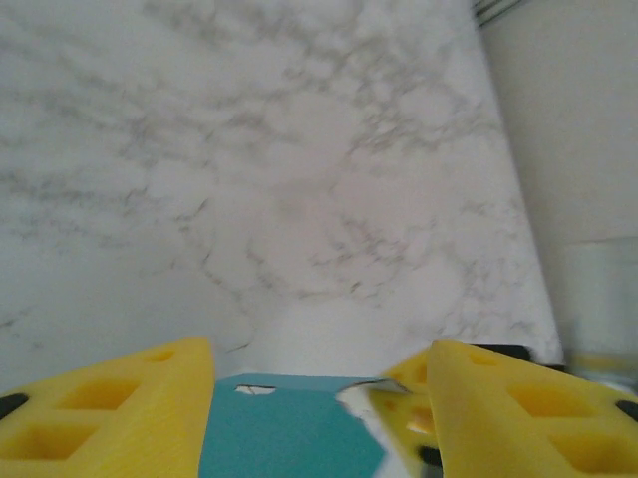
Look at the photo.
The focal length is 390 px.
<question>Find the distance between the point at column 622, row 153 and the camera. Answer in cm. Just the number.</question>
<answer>55.9</answer>
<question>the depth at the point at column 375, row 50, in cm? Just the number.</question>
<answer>43.3</answer>
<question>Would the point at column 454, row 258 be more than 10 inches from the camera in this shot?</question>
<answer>Yep.</answer>
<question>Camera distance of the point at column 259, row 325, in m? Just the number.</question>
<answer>0.273</answer>
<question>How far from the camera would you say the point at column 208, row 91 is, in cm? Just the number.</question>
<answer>28.4</answer>
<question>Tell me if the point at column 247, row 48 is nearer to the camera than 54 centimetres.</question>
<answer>Yep.</answer>
